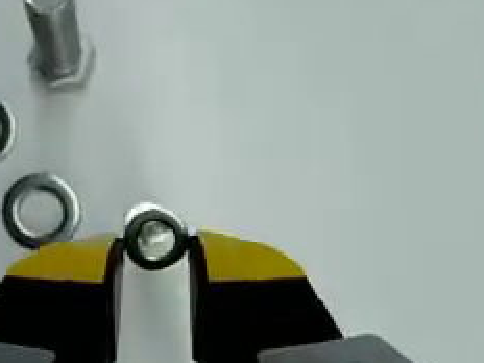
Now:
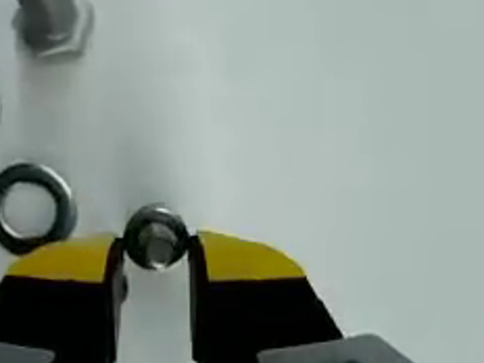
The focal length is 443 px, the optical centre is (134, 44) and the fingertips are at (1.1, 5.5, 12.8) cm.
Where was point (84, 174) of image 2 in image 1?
[89, 184]
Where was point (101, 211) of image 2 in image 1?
[103, 215]
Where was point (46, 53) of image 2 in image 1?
[55, 84]
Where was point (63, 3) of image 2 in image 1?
[71, 44]
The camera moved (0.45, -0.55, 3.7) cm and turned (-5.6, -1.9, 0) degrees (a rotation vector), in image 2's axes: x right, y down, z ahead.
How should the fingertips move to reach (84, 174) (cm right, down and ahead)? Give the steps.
Match in image 1: (89, 184)
Lens distortion: small
Corrected for the turn = (89, 184) rotated by (5.6, 1.9, 0) degrees = (105, 137)
Parallax in y = 137 − 174 = -37 px
Pixels from centre = 137 − 44 = 93 px
Depth = (focal length × move down − pixels from centre × move ahead) / parallax = (443 × (-0.55) − 93 × 3.7) / (-37) = (-243.65 − 344.1) / (-37) = -587.75 / (-37) = 15.9 cm
Right of the camera ≈ -1.9 cm
Down from the camera ≈ 4.8 cm
Offset = (right, down, depth) − fingertips = (-1.9, 4.8, 15.9) − (1.1, 5.5, 12.8) = (-3.0, -0.7, 3.1) cm
Would closing now pinch that exact spot? no
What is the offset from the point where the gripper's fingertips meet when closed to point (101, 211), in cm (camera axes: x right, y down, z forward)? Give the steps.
Match in image 1: (103, 215)
Lens distortion: small
Corrected for the turn = (103, 215) rotated by (5.6, 1.9, 0) degrees = (118, 167)
Parallax in y = 167 − 211 = -44 px
Pixels from centre = 167 − 44 = 123 px
Depth = (focal length × move down − pixels from centre × move ahead) / parallax = (443 × (-0.55) − 123 × 3.7) / (-44) = (-243.65 − 455.1) / (-44) = -698.75 / (-44) = 15.9 cm
Right of the camera ≈ -1.3 cm
Down from the camera ≈ 6.3 cm
Offset = (right, down, depth) − fingertips = (-1.3, 6.3, 15.9) − (1.1, 5.5, 12.8) = (-2.4, 0.8, 3.1) cm
Would closing now pinch that exact spot? no
